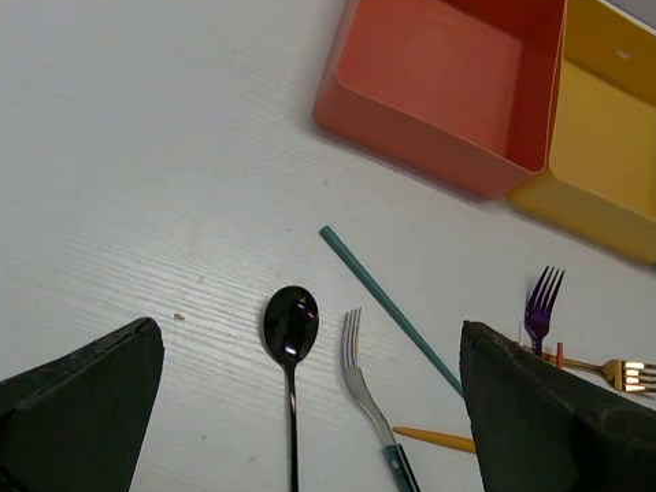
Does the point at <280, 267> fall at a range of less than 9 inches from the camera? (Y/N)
N

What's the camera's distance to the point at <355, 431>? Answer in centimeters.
Depth: 37.1 centimeters.

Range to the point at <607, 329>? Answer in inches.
Estimated at 18.7 inches.

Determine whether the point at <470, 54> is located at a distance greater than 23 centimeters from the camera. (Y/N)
Y

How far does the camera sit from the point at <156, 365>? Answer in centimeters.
It's about 14.6 centimeters away.

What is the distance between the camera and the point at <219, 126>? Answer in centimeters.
The depth is 40.8 centimeters.

